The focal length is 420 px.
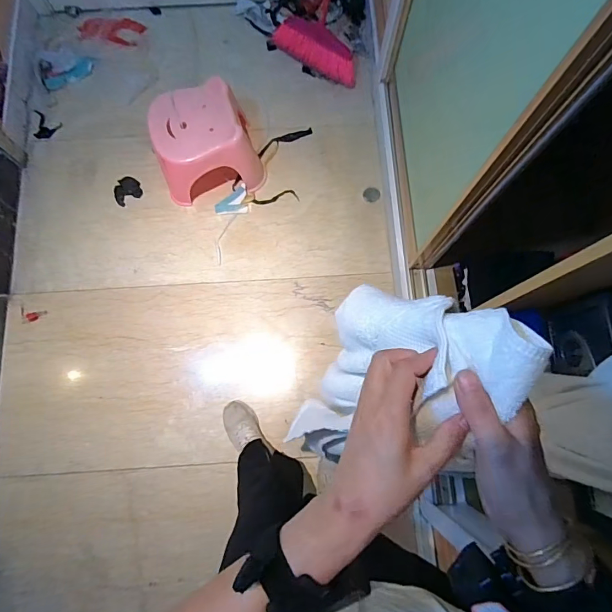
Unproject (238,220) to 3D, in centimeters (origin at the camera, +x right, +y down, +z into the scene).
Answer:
(-23.2, -29.4, 143.4)

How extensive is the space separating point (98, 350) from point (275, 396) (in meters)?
0.583

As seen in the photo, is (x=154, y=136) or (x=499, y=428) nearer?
(x=499, y=428)

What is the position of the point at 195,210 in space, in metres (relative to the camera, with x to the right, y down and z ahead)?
(-0.378, -0.327, 1.435)

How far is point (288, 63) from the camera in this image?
1593mm

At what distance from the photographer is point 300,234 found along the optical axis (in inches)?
55.56

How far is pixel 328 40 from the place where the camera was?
1.495m

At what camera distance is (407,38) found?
3.897 ft

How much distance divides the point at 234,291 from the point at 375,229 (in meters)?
0.525

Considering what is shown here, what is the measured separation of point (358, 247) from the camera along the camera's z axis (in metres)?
1.404

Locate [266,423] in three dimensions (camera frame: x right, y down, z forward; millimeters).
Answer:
(-122, 367, 1308)

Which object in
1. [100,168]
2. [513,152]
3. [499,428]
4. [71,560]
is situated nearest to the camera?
[499,428]

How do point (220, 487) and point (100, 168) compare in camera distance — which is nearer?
point (220, 487)

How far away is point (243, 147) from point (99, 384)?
885mm

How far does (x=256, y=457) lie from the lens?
113.5 centimetres

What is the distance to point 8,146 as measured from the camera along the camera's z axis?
142.4 centimetres

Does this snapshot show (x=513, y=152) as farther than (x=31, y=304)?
No

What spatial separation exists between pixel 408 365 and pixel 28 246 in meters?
1.557

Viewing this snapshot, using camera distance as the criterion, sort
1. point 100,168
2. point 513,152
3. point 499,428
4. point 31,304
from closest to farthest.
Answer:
point 499,428, point 513,152, point 31,304, point 100,168

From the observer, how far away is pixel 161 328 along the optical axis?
1354 millimetres

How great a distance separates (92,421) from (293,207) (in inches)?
37.06

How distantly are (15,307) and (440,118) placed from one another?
1439 millimetres

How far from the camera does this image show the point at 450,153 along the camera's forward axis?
3.573ft
